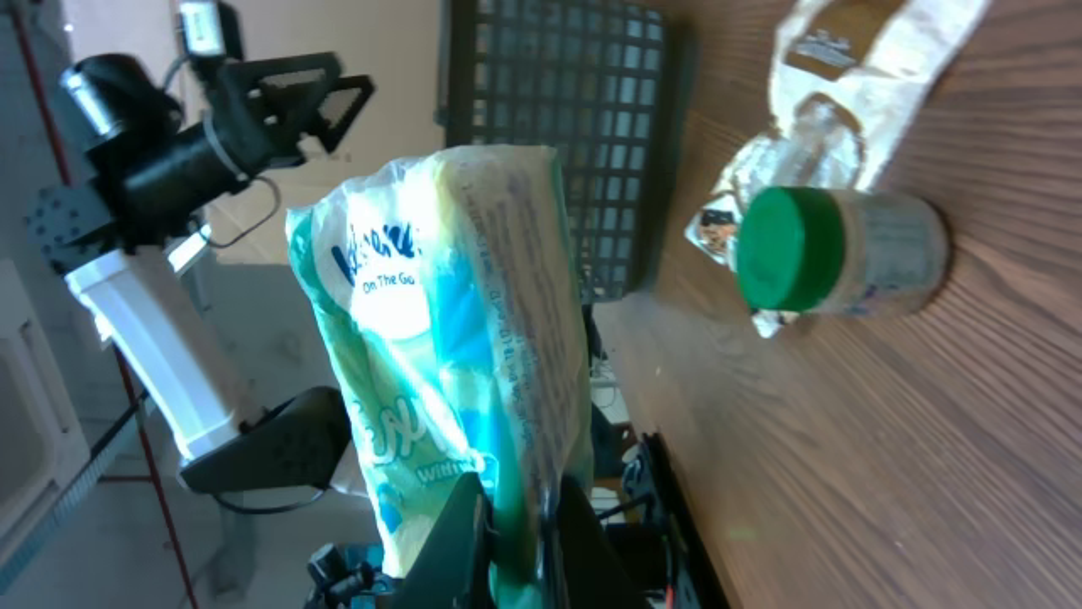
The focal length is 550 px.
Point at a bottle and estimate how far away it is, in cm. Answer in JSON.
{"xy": [842, 251], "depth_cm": 26.4}
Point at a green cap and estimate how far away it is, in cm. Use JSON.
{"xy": [790, 244], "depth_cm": 27.0}
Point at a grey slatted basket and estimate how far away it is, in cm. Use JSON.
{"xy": [565, 78], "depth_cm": 58.4}
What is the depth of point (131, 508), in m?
3.237
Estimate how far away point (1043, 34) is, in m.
0.237
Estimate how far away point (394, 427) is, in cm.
11.0
